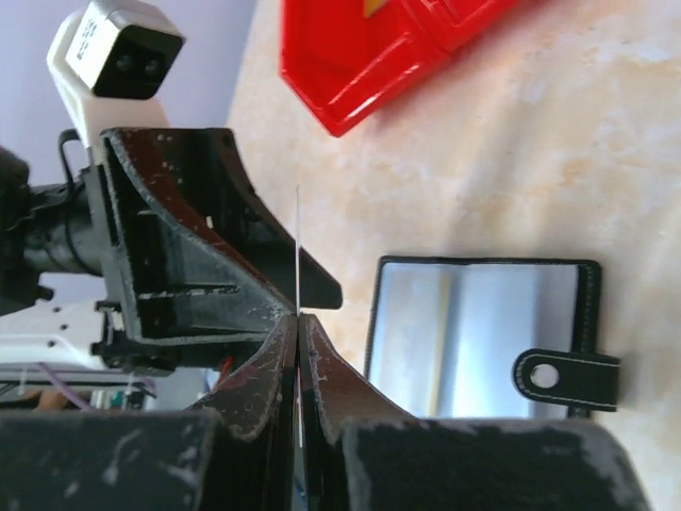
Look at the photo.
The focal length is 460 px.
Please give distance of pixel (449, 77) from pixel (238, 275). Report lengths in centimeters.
20.7 cm
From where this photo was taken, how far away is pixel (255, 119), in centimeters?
60.9 cm
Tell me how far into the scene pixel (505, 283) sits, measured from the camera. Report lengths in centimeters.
23.4 cm
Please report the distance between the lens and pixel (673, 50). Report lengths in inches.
8.0 in
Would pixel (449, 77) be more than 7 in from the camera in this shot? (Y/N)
Y
